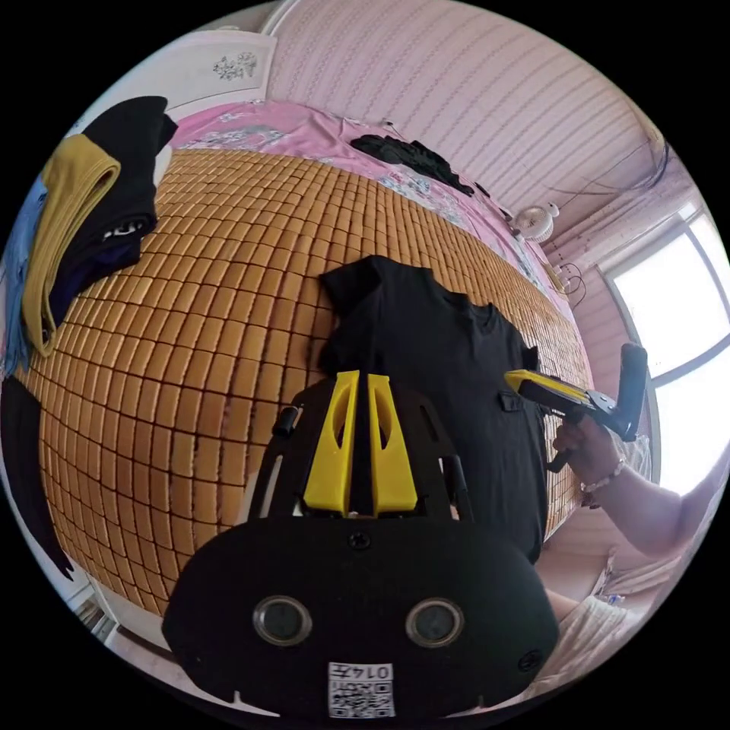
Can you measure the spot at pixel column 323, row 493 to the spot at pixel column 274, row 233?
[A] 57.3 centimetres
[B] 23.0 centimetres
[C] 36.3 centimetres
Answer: C
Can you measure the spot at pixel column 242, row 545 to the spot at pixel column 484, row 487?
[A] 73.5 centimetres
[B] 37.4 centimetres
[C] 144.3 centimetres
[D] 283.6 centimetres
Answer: B
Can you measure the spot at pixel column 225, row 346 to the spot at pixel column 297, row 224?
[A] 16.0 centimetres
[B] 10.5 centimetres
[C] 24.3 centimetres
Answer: C
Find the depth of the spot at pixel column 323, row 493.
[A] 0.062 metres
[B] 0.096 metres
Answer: A
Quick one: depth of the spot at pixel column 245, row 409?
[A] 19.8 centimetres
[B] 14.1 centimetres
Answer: A
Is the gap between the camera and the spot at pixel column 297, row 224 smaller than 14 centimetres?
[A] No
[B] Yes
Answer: A
